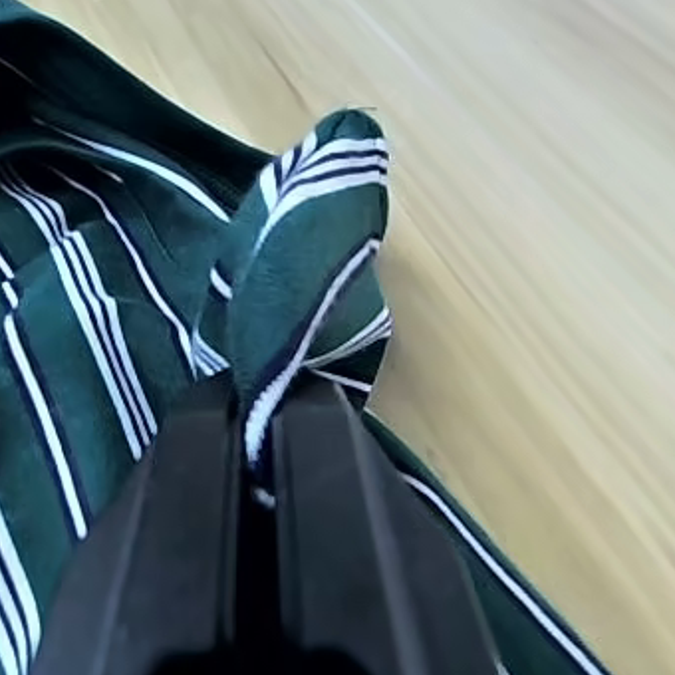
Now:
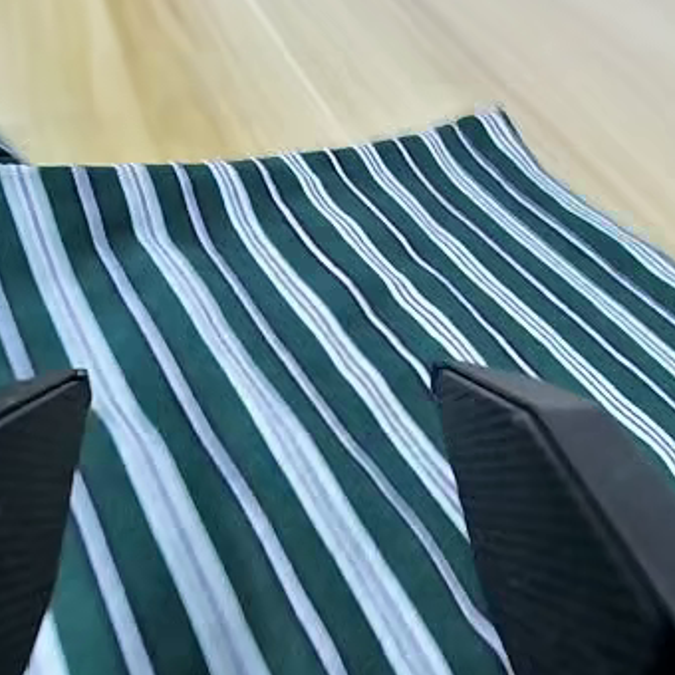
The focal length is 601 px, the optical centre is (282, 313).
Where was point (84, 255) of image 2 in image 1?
moved
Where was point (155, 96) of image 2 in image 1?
out of view
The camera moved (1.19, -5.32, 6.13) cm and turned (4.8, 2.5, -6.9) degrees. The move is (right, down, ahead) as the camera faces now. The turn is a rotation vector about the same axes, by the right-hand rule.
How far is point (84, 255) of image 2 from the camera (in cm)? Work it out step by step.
In image 1: it moved, so can't triangulate
Depth by eye ≈ 17.6 cm
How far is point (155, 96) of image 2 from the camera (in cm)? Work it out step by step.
In image 1: out of view, so can't triangulate
Depth by eye ≈ 23.9 cm
